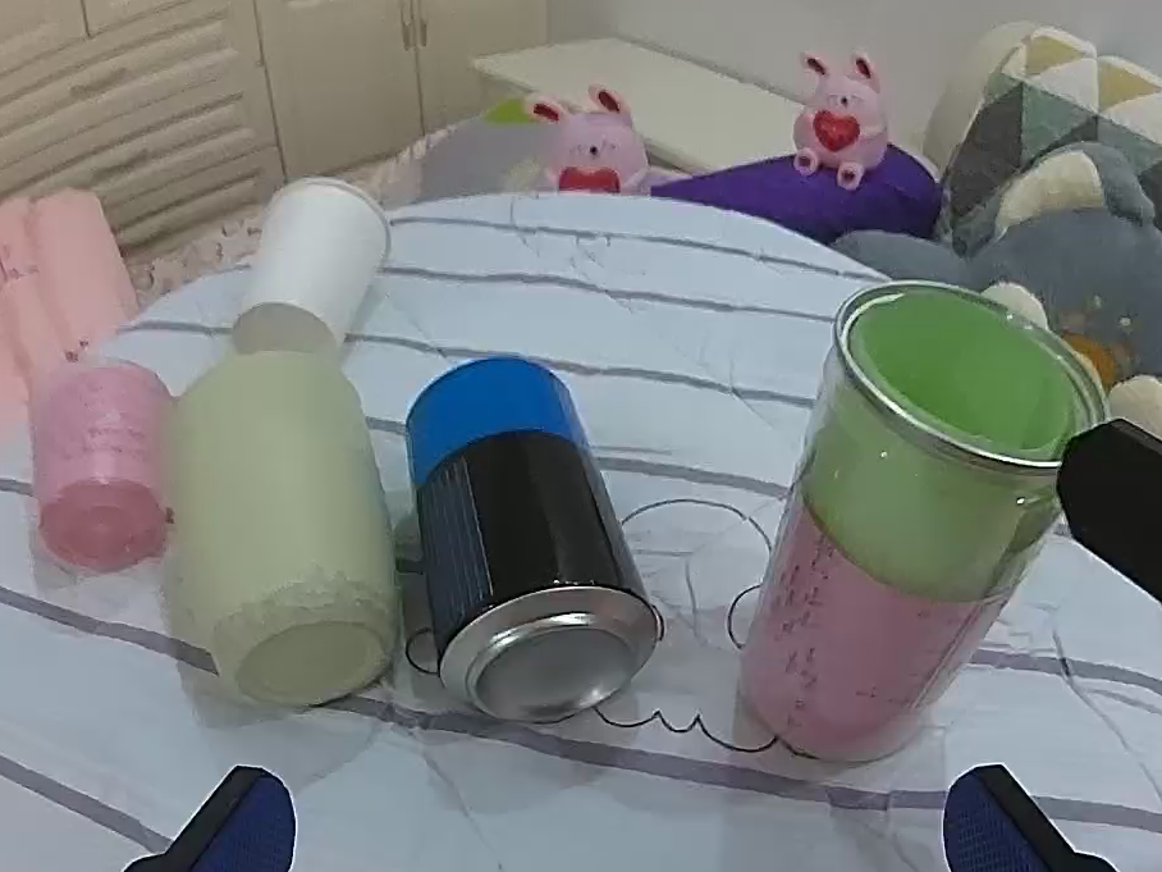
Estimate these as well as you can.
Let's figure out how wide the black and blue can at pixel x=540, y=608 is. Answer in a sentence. The black and blue can at pixel x=540, y=608 measures 2.3 inches across.
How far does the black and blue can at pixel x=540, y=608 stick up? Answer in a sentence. In this pose, the height of the black and blue can at pixel x=540, y=608 is 2.3 inches.
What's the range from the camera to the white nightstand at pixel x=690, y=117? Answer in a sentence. The white nightstand at pixel x=690, y=117 lies at roughly 49.3 inches from the camera.
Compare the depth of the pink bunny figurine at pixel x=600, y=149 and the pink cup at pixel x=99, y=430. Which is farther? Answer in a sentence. For the pink bunny figurine at pixel x=600, y=149 versus the pink cup at pixel x=99, y=430, the deeper object is the pink bunny figurine.
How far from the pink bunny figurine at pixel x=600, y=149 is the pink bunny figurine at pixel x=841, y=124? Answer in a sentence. The direct distance between the pink bunny figurine at pixel x=841, y=124 and the pink bunny figurine at pixel x=600, y=149 works out to 13.5 inches.
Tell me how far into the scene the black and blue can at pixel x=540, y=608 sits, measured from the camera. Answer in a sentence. Relative to the camera, the black and blue can at pixel x=540, y=608 sits at a depth of 8.2 inches.
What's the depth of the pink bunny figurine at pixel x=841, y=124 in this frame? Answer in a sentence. The pink bunny figurine at pixel x=841, y=124 appears at a camera distance of 31.8 inches.
